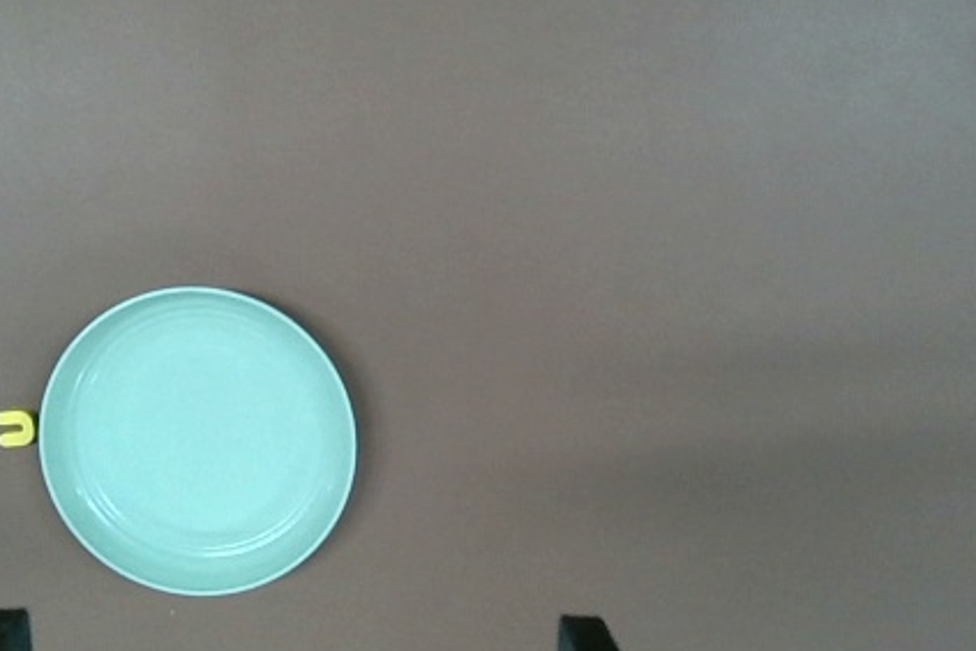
From this vantage point, how far off is the round pale mint-green shallow plate? Tell me briefly.
The round pale mint-green shallow plate has a depth from the camera of 57.3 cm.
Is the round pale mint-green shallow plate more than 13 cm wide, edge to edge?
Yes
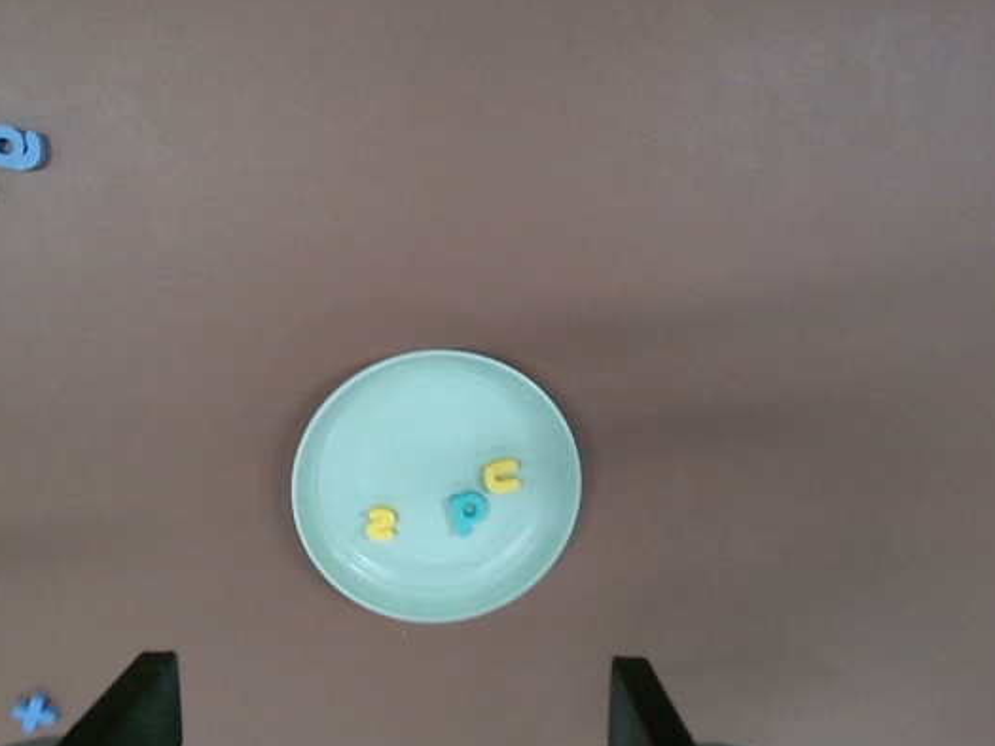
From this vantage point, how far off is the round pale mint-green shallow plate? Tell me briefly.
The round pale mint-green shallow plate has a depth from the camera of 51.0 cm.
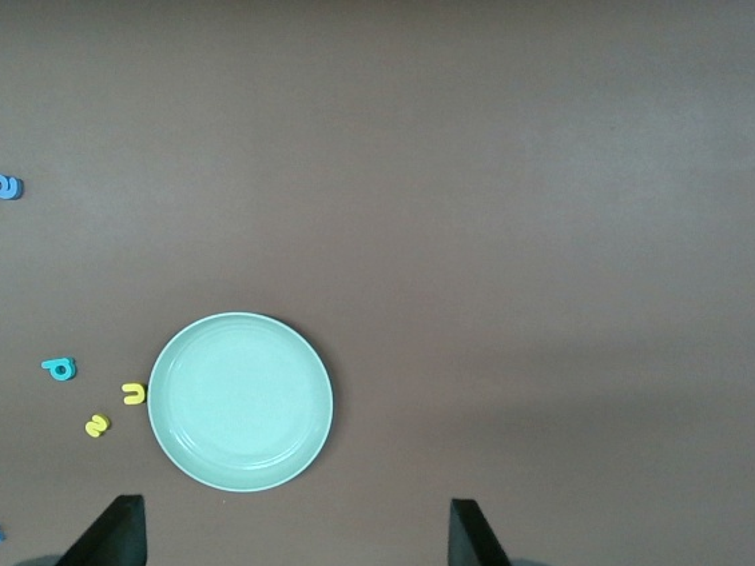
From this vantage point, how far off is the round pale mint-green shallow plate? Tell me briefly.
The round pale mint-green shallow plate has a depth from the camera of 56.9 cm.
